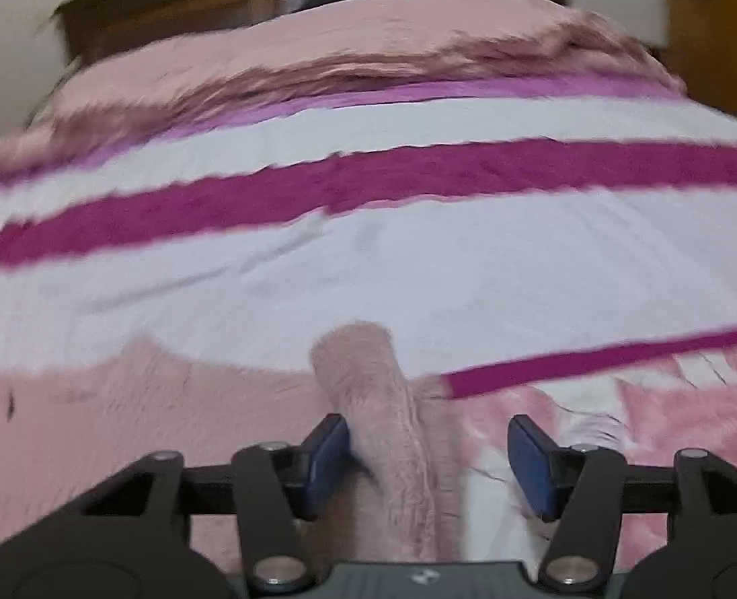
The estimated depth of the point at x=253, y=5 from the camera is 63.6 inches.
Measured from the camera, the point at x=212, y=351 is 9.8 inches away.
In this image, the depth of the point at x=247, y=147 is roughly 25.1 inches.
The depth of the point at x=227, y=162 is 23.0 inches.
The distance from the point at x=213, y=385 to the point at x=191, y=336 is 2.1 inches.
